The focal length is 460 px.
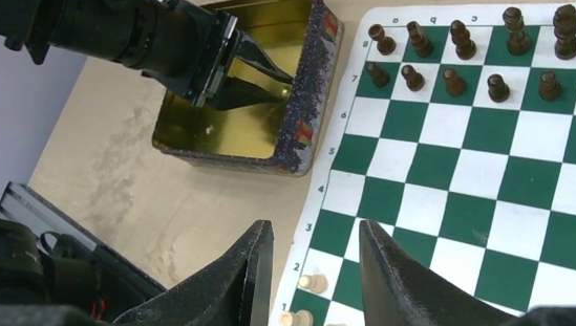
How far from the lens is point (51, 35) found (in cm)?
31.5

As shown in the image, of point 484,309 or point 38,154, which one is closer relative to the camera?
point 484,309

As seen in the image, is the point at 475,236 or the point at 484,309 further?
the point at 475,236

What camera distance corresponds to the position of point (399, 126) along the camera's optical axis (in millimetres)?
393

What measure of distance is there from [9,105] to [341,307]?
0.599 metres

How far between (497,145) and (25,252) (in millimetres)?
445

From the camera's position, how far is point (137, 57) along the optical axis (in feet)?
1.175

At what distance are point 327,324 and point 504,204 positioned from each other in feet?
0.562

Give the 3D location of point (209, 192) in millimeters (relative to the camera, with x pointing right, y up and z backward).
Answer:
(-84, -32, -499)

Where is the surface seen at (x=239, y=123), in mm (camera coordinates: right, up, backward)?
(-51, 42, -498)

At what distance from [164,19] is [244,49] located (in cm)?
6.7

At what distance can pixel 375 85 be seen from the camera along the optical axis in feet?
1.378

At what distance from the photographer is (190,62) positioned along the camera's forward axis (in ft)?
1.265

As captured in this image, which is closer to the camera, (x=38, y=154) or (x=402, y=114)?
(x=402, y=114)

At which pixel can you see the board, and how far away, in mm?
[314,232], 408 mm

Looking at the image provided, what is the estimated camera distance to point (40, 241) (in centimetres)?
64.0

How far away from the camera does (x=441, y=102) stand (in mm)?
379

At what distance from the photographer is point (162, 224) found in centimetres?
52.4
